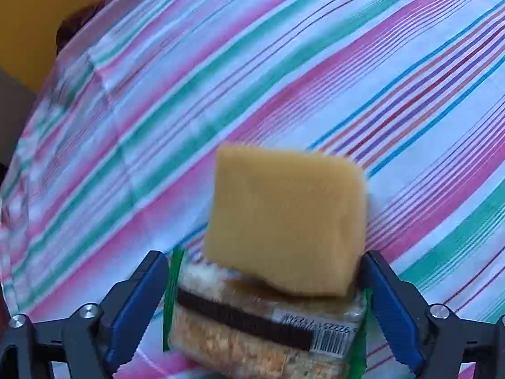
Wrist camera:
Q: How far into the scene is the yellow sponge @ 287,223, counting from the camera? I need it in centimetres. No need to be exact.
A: approx. 10 centimetres
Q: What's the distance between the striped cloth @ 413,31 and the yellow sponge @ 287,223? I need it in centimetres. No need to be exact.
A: approx. 14 centimetres
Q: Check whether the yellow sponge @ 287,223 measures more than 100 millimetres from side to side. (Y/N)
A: N
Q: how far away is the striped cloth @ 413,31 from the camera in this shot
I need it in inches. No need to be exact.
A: approx. 5 inches
